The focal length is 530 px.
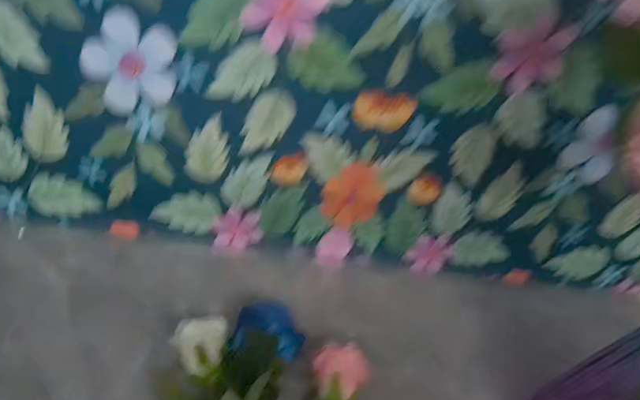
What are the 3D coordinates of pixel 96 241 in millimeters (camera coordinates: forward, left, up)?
(561, 250, -44)

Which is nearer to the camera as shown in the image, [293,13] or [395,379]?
[293,13]

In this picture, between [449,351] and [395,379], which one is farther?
[449,351]

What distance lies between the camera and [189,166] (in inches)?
22.42

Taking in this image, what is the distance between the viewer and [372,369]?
21.19 inches

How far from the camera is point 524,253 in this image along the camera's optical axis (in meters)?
0.717

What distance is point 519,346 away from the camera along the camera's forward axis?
625mm

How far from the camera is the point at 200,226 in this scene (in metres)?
0.617

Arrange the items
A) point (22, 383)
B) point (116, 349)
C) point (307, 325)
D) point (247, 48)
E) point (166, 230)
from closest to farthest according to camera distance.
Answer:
1. point (22, 383)
2. point (116, 349)
3. point (247, 48)
4. point (307, 325)
5. point (166, 230)

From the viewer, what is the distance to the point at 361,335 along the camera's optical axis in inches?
22.46

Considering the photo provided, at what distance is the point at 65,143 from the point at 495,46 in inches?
17.11

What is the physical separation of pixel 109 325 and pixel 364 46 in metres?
0.349

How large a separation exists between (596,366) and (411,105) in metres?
0.282

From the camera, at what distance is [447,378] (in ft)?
1.835

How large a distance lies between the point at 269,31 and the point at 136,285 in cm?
27.0

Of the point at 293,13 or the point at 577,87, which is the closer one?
the point at 293,13

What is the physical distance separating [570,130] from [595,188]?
9.4cm

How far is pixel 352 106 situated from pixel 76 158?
11.51 inches

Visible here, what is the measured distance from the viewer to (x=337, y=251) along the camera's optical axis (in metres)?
0.667

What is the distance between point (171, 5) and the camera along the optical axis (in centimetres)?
47.5

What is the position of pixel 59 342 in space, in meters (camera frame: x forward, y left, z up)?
(0.456, 0.244, -0.124)

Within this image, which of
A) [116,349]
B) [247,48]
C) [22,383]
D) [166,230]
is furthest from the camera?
[166,230]

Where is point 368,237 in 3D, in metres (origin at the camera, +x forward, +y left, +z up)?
(0.666, -0.055, -0.048)
